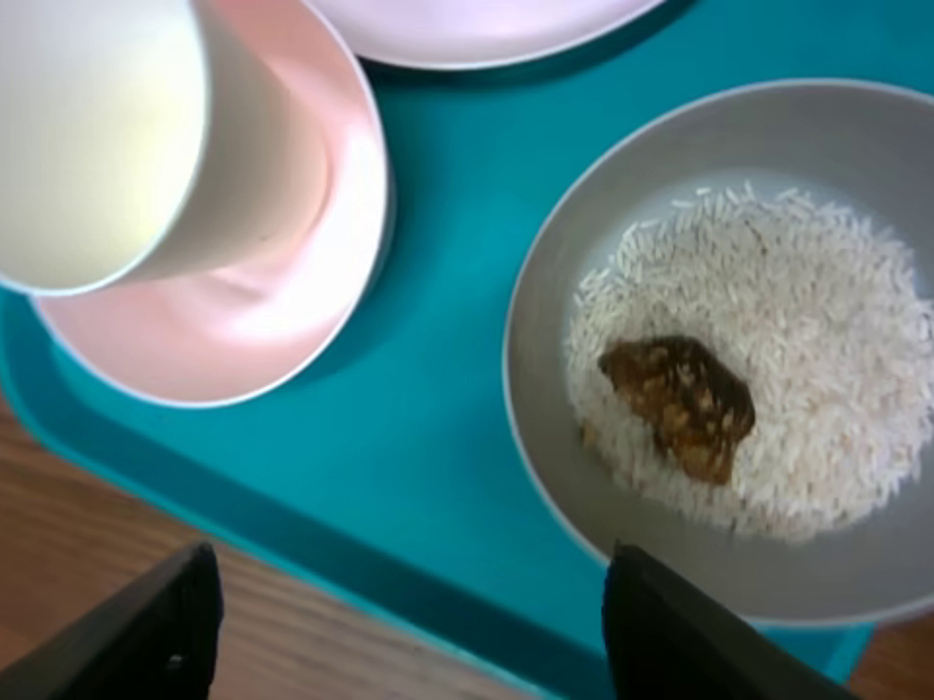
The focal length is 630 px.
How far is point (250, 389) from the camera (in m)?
0.172
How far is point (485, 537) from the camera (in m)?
0.208
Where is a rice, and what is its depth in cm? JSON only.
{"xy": [761, 275], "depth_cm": 16.2}
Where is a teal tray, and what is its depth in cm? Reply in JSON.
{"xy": [351, 475], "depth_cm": 21.9}
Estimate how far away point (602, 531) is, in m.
0.157
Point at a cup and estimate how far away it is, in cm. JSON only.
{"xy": [191, 181], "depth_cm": 12.3}
